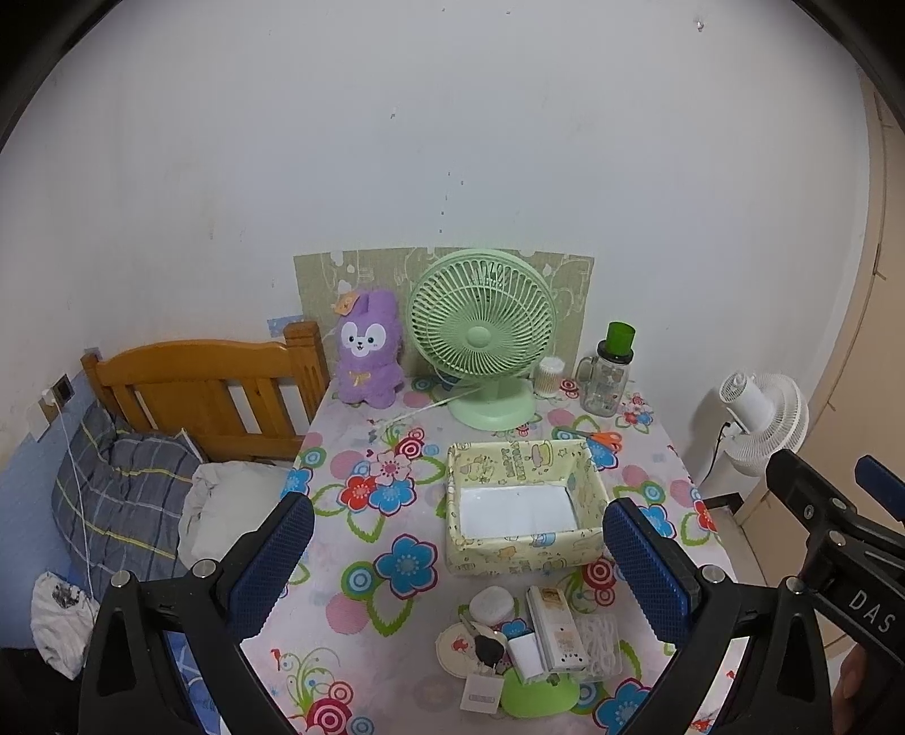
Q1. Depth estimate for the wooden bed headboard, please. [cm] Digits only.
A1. 70.1

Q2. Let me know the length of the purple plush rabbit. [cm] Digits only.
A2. 21.9

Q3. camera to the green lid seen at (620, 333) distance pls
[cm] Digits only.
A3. 56.1

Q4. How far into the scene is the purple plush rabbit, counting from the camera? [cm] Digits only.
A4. 62.1

